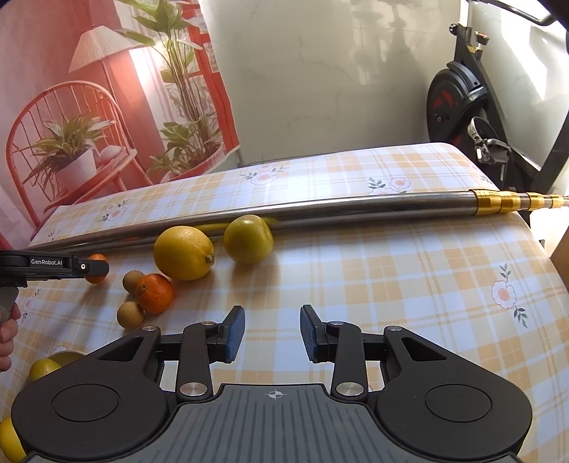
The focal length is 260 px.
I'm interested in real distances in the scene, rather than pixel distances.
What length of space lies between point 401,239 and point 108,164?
0.85 m

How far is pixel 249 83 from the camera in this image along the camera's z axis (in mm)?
1091

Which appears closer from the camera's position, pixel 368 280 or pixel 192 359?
pixel 192 359

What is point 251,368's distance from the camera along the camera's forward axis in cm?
18.8

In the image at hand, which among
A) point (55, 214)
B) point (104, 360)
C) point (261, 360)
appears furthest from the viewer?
point (55, 214)

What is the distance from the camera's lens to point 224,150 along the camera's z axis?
43.93 inches

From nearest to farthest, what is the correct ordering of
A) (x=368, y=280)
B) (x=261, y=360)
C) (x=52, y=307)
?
(x=261, y=360), (x=368, y=280), (x=52, y=307)

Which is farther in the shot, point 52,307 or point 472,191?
point 52,307

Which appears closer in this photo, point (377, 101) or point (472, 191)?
point (472, 191)

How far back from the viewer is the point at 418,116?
112.0 cm

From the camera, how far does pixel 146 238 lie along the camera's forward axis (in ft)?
1.01

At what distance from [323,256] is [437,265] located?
11.1 centimetres

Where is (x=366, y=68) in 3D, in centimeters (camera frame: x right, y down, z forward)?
(44.6, -86.5, 100.2)

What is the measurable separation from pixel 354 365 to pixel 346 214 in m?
0.21

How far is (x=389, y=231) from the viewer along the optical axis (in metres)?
0.25

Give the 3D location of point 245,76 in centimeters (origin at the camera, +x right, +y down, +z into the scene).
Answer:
(-13.0, -82.1, 106.6)

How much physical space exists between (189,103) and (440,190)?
94.9cm

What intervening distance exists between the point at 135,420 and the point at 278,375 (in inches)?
5.99

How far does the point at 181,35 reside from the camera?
72.0 cm

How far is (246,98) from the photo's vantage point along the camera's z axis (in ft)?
3.77

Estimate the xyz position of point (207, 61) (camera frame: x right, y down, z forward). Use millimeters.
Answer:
(-271, -768, 867)

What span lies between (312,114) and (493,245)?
1.20 m

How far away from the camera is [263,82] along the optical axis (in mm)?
1086
